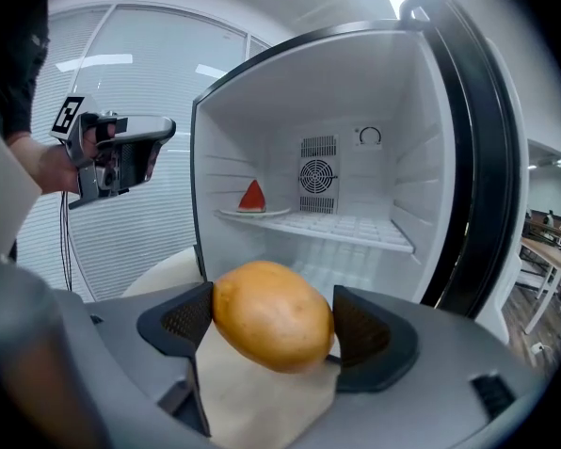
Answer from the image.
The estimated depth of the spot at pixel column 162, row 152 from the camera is 56 cm.
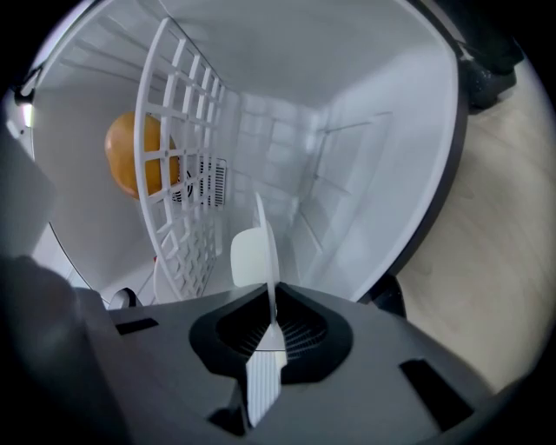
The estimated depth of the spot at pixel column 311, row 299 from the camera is 7 cm.
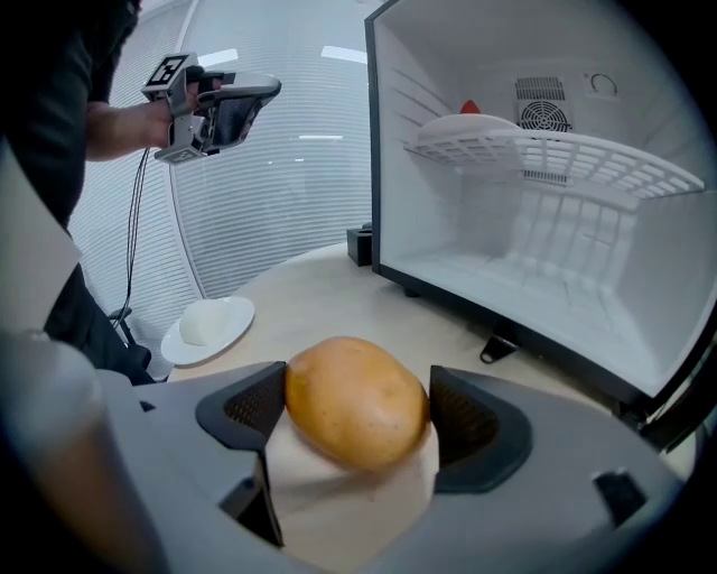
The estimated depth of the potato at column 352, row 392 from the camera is 6 cm.
